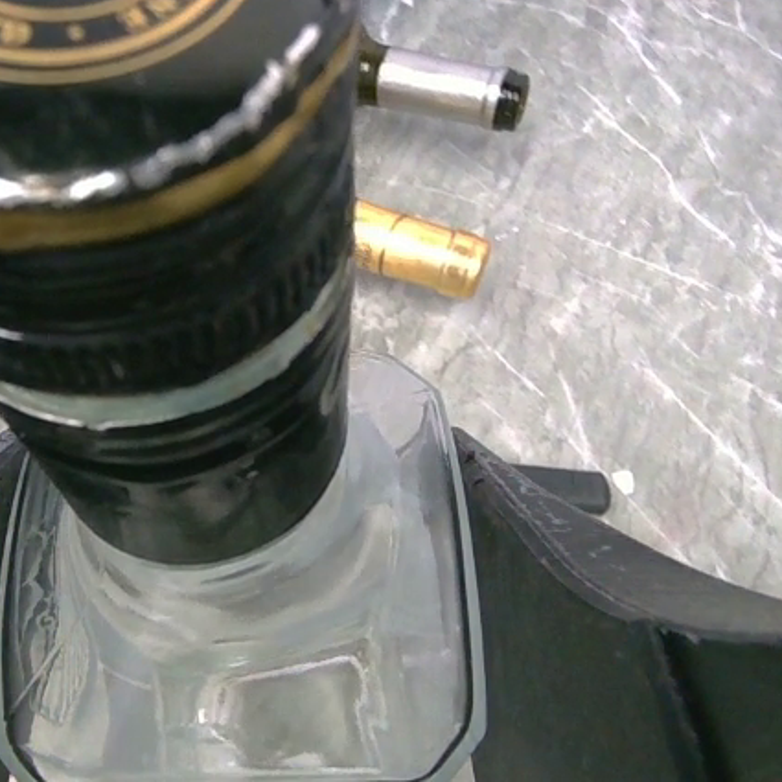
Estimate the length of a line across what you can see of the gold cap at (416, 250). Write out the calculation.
True size: about 2.6 cm
Opposite edges: (408, 279), (425, 221)
Apparent size = sqrt((425 - 408)^2 + (279 - 221)^2) = 60 px
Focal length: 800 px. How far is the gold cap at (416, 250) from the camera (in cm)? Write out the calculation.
Distance from the camera = focal length * true size / apparent size = 800 * 2.6 / 60 = 34.7 cm
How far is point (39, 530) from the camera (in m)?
0.13
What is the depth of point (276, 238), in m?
0.06
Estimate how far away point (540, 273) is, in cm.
39.6
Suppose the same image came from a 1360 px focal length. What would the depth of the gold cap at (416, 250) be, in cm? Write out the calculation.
Distance from the camera = focal length * true size / apparent size = 1360 * 2.6 / 60 = 58.9 cm
